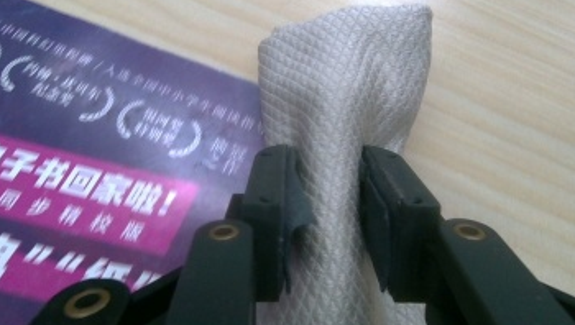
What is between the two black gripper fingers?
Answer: A grey-white textured cloth
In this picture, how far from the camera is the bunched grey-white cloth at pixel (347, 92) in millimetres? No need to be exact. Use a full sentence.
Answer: The scene depth at the bunched grey-white cloth at pixel (347, 92) is 89 mm.
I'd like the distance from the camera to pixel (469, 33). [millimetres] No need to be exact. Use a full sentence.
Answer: The range from the camera to pixel (469, 33) is 157 mm.
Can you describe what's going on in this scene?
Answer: A black two-fingered gripper is positioned around a grey-white cloth with a diamond-like texture. The cloth is on a light wood-grain surface, next to a purple printed item with Chinese writing and bright pink bands.
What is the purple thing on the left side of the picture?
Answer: It is a purple printed item, perhaps a book or leaflet, with Chinese text and pink bands.
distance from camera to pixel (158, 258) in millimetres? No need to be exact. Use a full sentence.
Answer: The photo places pixel (158, 258) at a depth of 109 mm.
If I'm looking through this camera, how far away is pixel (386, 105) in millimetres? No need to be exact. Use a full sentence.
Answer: Pixel (386, 105) appears at a camera distance of 97 mm.
